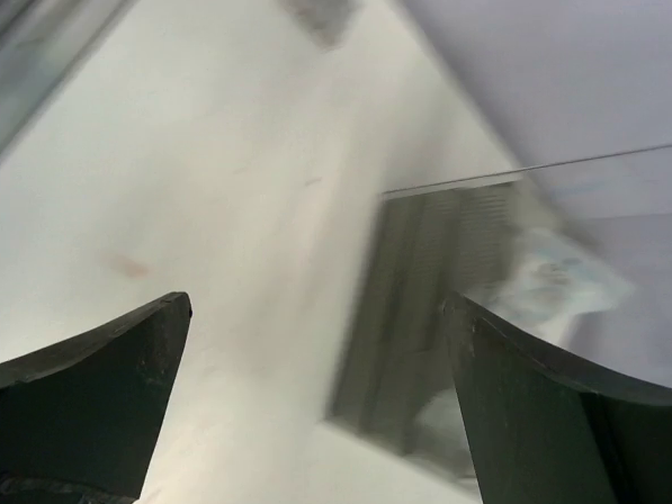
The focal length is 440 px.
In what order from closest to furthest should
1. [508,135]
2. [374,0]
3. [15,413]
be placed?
[15,413], [374,0], [508,135]

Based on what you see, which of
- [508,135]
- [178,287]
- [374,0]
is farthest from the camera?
[508,135]

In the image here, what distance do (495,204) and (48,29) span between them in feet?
1.22

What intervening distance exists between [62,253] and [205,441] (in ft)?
0.59

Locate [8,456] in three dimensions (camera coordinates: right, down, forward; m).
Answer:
(-0.051, 0.032, 0.067)

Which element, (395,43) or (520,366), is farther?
(395,43)

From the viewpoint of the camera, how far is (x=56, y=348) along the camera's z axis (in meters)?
0.09

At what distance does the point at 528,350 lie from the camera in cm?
9.5

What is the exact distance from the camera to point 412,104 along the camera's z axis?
19.01 inches

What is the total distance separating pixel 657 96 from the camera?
514 mm

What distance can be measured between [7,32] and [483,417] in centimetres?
34.3

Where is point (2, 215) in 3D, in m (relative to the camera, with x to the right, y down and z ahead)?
(-0.210, -0.023, 0.274)

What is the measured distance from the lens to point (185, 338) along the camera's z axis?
0.15m

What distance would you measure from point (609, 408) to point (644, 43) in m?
0.56

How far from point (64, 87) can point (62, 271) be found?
0.12 meters

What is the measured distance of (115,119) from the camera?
31.2 cm

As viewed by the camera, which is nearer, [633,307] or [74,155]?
[74,155]

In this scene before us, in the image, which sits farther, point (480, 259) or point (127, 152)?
point (480, 259)

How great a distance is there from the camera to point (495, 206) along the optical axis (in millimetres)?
404

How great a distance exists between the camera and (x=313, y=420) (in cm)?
41.1

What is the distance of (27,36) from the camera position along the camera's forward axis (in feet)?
0.92

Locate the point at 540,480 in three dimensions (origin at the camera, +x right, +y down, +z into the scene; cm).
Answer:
(3.8, 4.3, 8.1)

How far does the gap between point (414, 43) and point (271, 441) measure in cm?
43.3
